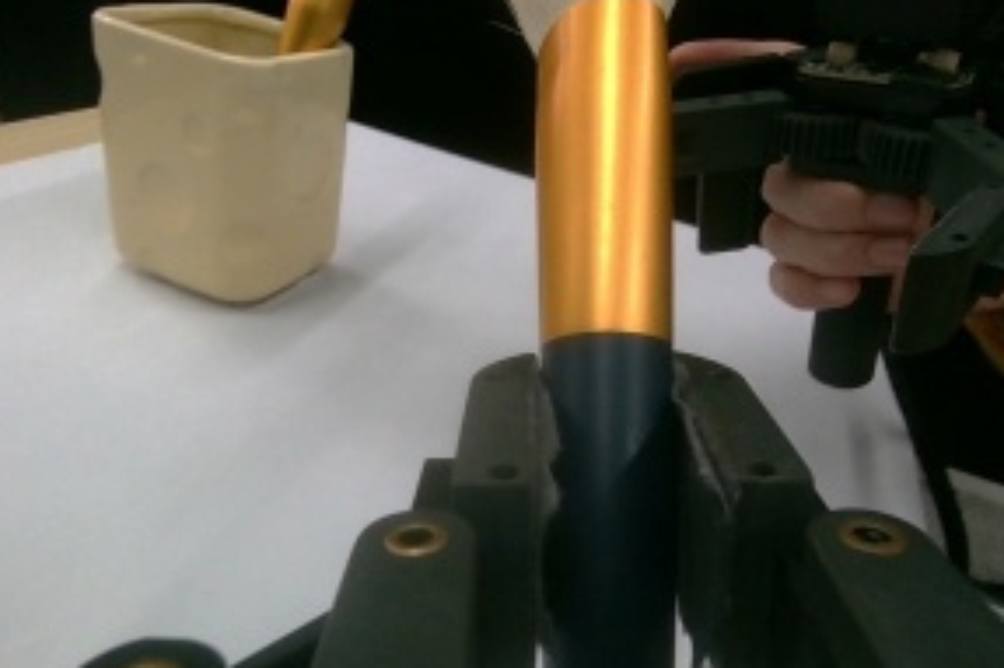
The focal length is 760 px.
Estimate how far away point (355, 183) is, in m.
0.49
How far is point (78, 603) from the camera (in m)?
0.20
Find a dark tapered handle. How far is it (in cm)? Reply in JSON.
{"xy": [851, 330], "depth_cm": 25.5}
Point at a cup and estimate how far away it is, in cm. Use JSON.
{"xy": [222, 113], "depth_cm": 28.8}
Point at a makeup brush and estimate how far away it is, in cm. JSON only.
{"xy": [302, 29], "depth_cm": 32.0}
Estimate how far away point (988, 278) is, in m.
0.15
